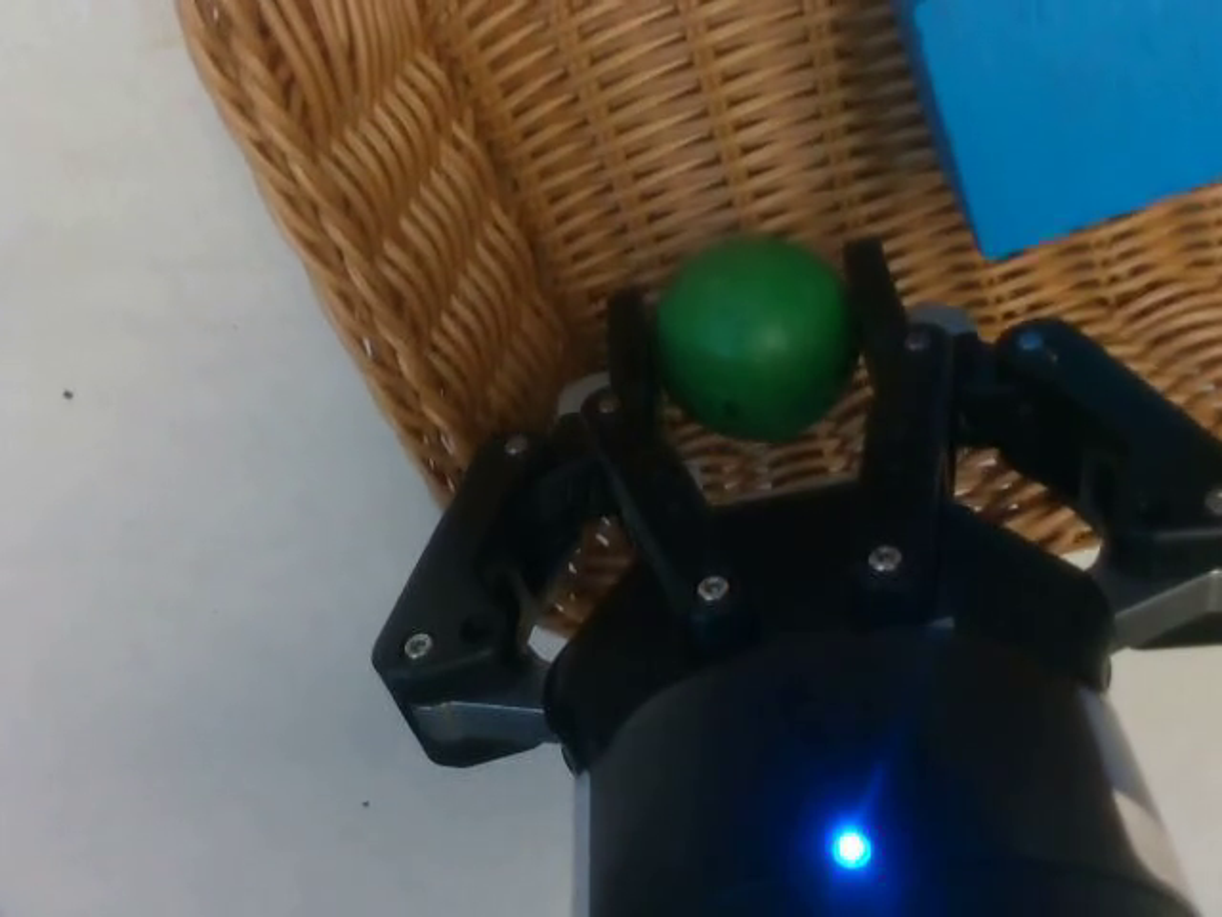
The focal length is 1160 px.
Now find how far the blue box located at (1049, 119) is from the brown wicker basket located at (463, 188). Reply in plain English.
About 12.3 cm apart.
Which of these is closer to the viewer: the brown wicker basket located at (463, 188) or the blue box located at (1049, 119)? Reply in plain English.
The blue box, I think.
